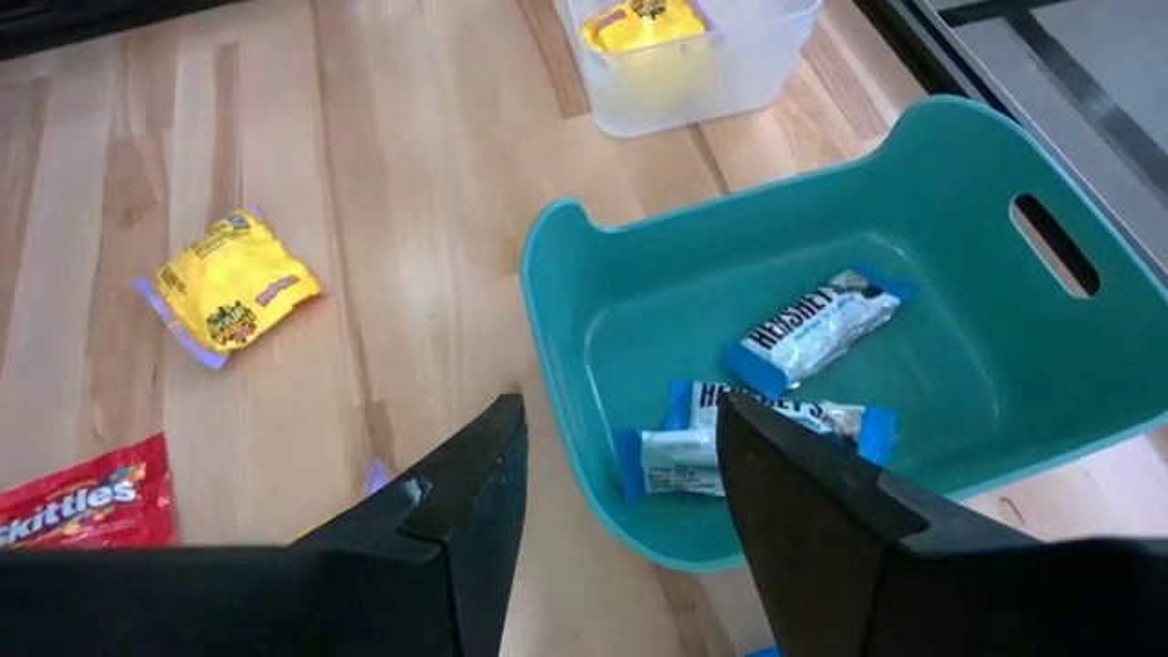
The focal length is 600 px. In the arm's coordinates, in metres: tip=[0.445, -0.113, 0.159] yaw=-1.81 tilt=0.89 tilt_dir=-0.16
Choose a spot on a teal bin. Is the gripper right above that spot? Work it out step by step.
Teal bin: pixel (603, 274)
Where the gripper would land: (645, 533)
Offset right in the picture ≈ -0.013 m
Offset up in the picture ≈ 0.118 m
Picture right, in the arm's axes = (cos(yaw), sin(yaw)) = (cos(-1.81), sin(-1.81)) = (-0.237, -0.972)
Picture up, in the arm's axes = (-sin(yaw), cos(yaw)) = (0.972, -0.237)
Move = offset right * picture right + offset up * picture up = -0.013 * (-0.237, -0.972) + 0.118 * (0.972, -0.237) = (0.118, -0.015) m
New position = tip + move = (0.445, -0.113) + (0.118, -0.015) = (0.563, -0.128) m
Distance to move = sqrt(0.118^2 + (-0.015)^2) = 0.119 m
Lined up (within 0.02 m)? 0.119 >= 0.02, so no
